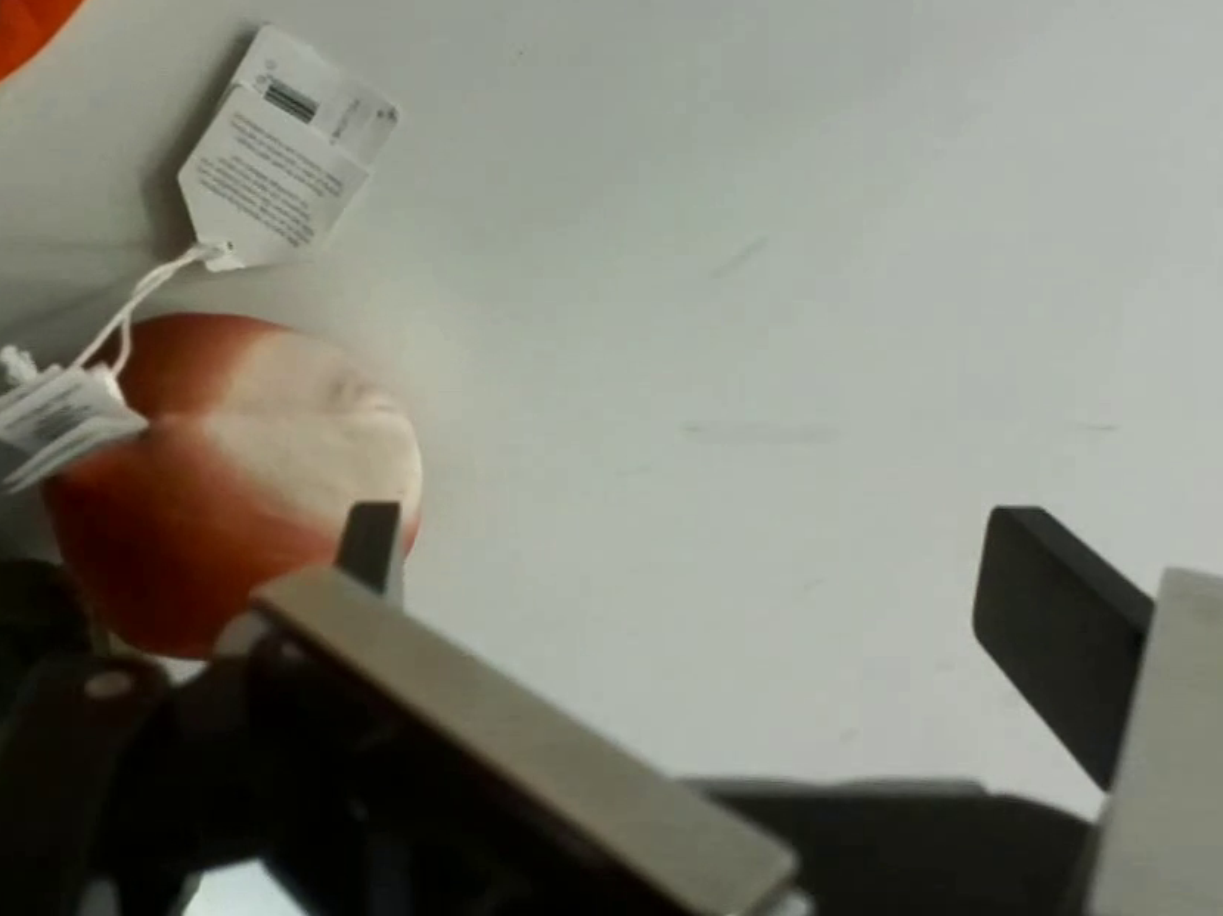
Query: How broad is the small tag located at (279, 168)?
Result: 3 cm
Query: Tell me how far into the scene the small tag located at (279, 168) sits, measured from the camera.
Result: 23 cm
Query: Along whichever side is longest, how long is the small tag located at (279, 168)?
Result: 5 cm
